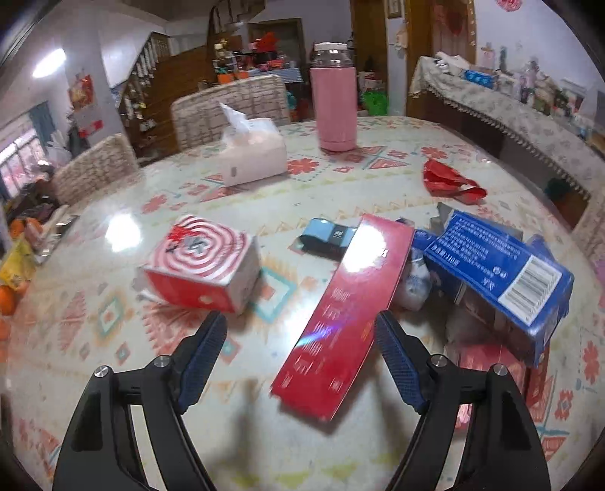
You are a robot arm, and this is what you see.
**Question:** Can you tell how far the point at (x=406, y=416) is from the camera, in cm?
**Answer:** 11.1 cm

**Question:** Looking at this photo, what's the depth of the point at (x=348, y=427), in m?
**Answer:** 0.113 m

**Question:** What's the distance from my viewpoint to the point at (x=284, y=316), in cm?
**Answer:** 17.4 cm

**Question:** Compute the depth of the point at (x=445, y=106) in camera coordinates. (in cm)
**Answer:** 104.1 cm

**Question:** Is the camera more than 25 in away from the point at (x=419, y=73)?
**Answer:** yes

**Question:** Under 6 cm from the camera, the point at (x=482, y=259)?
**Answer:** no

